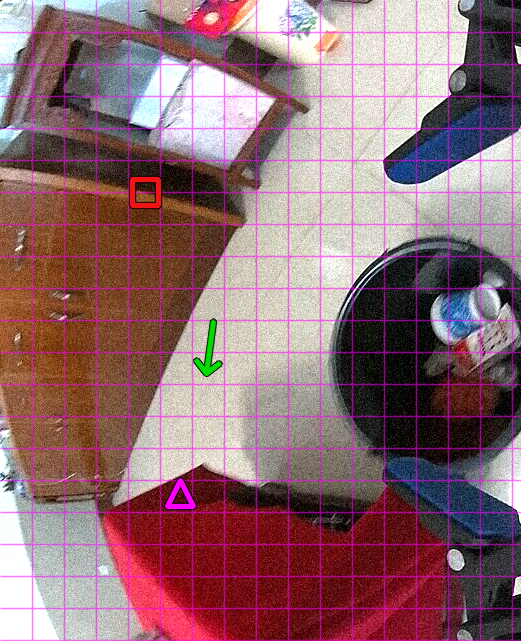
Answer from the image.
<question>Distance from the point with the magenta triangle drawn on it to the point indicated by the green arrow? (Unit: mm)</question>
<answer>502</answer>
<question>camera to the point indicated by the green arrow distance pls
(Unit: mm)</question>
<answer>1107</answer>
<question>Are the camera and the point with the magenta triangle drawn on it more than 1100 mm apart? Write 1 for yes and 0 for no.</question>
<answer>0</answer>
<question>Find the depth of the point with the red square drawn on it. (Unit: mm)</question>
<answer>784</answer>
